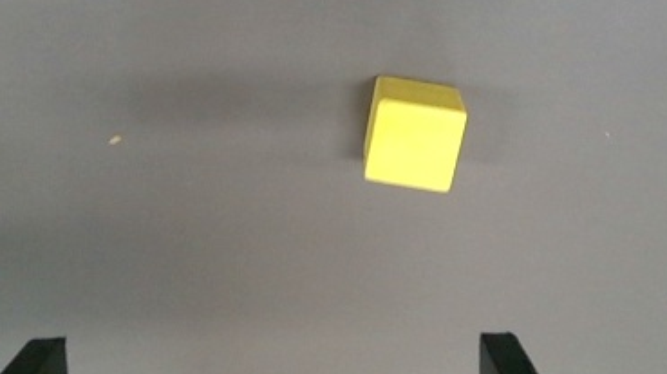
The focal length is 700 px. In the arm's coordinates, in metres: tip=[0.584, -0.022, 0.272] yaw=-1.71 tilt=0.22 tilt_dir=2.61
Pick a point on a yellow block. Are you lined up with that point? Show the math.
Yellow block: at (414, 136)
Going straight down, the gripper lands at: (336, 48)
Error right in the image ≈ 0.047 m
Error up in the image ≈ -0.040 m
Image right, in the arm's axes = (cos(yaw), sin(yaw)) = (cos(-1.71), sin(-1.71)) = (-0.139, -0.990)
Image up, in the arm's axes = (-sin(yaw), cos(yaw)) = (0.990, -0.139)
Move = error right · image right + error up · image up = 0.047 · (-0.139, -0.990) + (-0.040) · (0.990, -0.139) = (-0.046, -0.041) m
New position = tip + move = (0.584, -0.022) + (-0.046, -0.041) = (0.538, -0.063) m
Distance to move = √((-0.046)² + (-0.041)²) = 0.062 m
Lined up (within 0.02 m)? 0.062 ≥ 0.02, so no
